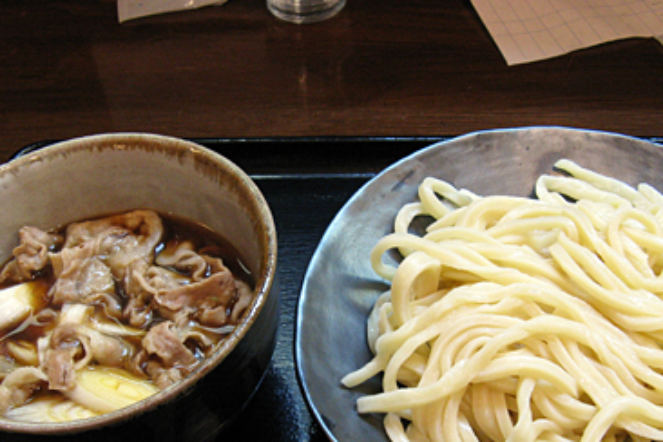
the spring onion piece @ <107, 388> - width: 1.8 cm
